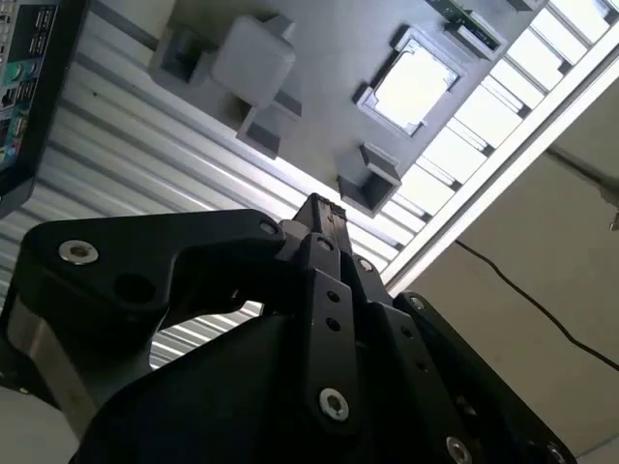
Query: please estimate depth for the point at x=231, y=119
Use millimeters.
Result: 307mm
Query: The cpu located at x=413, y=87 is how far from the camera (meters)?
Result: 0.281m
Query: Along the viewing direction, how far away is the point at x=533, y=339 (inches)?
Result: 64.9in
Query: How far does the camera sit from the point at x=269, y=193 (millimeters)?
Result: 349mm
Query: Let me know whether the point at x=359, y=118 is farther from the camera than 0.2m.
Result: Yes
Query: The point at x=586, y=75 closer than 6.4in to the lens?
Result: No
